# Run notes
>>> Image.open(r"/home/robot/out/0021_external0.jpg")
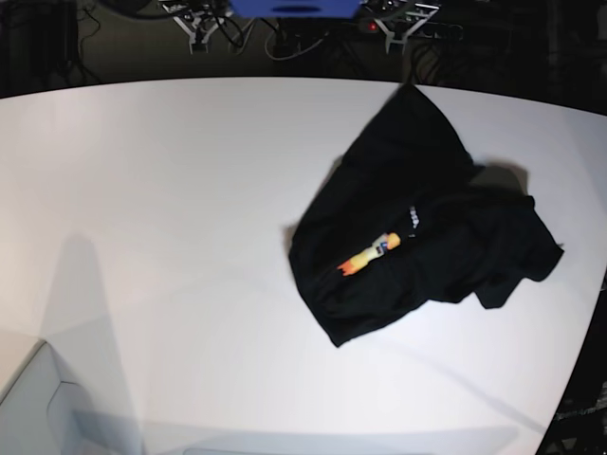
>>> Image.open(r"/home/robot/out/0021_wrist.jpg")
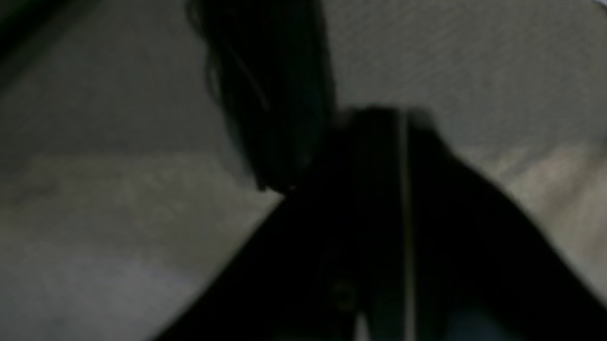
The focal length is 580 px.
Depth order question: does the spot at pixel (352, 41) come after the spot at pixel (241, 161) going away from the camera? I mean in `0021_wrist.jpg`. no
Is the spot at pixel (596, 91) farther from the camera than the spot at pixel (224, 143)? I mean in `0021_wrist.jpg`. no
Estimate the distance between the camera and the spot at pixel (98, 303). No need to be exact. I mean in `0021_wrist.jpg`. 98 cm
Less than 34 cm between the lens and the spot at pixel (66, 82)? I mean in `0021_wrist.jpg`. no
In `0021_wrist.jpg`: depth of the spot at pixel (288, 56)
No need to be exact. 61 cm
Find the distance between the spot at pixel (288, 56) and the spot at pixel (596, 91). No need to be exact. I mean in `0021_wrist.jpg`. 36 cm
